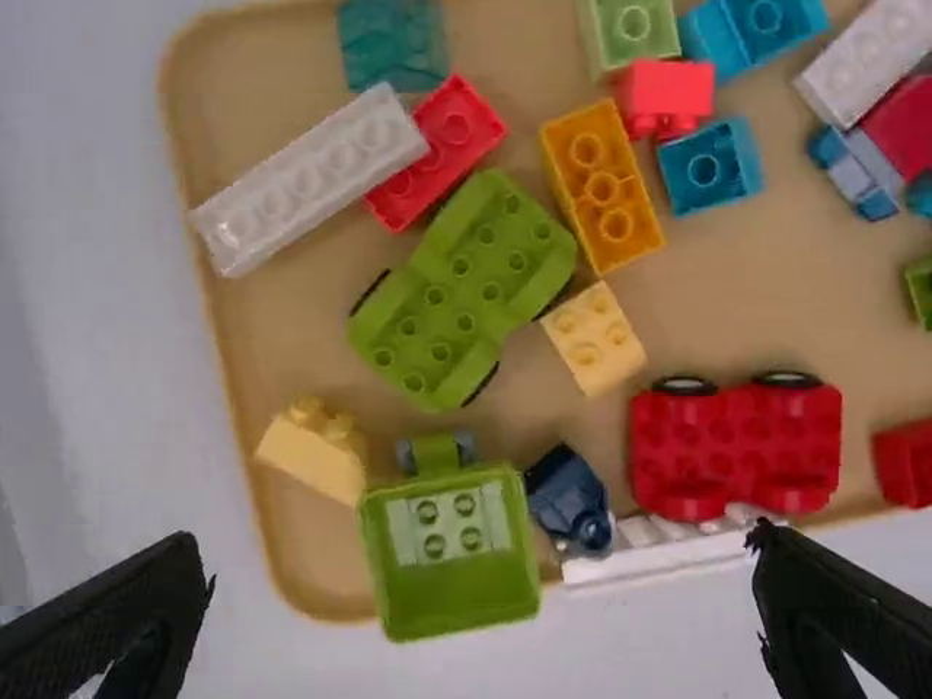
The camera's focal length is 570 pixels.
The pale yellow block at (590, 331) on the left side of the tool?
No
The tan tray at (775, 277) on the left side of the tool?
No
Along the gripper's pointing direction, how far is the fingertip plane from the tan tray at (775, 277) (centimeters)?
About 18.3 cm.
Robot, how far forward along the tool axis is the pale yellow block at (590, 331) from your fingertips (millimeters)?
That'd be 149 mm.
